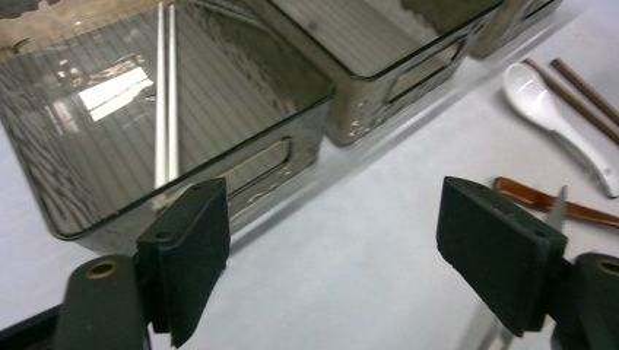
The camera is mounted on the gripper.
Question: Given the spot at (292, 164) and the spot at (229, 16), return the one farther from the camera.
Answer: It would be the spot at (229, 16).

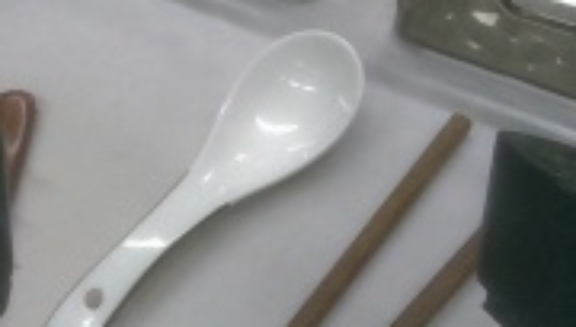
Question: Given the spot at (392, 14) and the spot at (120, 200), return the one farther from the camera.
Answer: It would be the spot at (392, 14).

